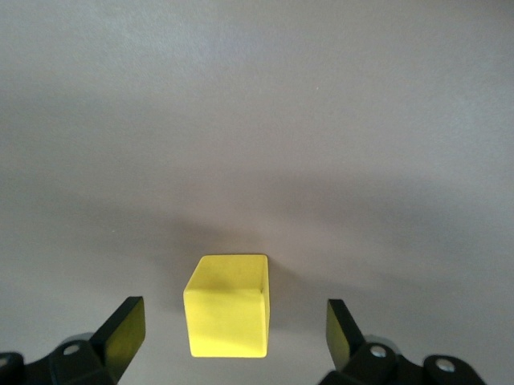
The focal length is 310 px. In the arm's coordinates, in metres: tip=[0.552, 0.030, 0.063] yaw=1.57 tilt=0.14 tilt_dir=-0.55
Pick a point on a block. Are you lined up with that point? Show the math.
Block: pixel (227, 306)
Where the gripper would land: (244, 278)
Gap right in the image ≈ -0.009 m
Gap up in the image ≈ -0.013 m
Image right, in the arm's axes = (cos(yaw), sin(yaw)) = (cos(1.57), sin(1.57)) = (0.001, 1.000)
Image up, in the arm's axes = (-sin(yaw), cos(yaw)) = (-1.000, 0.001)
Move = gap right × image right + gap up × image up = -0.009 × (0.001, 1.000) + (-0.013) × (-1.000, 0.001) = (0.013, -0.009) m
New position = tip + move = (0.552, 0.030) + (0.013, -0.009) = (0.565, 0.021) m
Distance to move = √(0.013² + (-0.009)²) = 0.016 m
Lined up (within 0.02 m)? 0.016 < 0.02, so yes
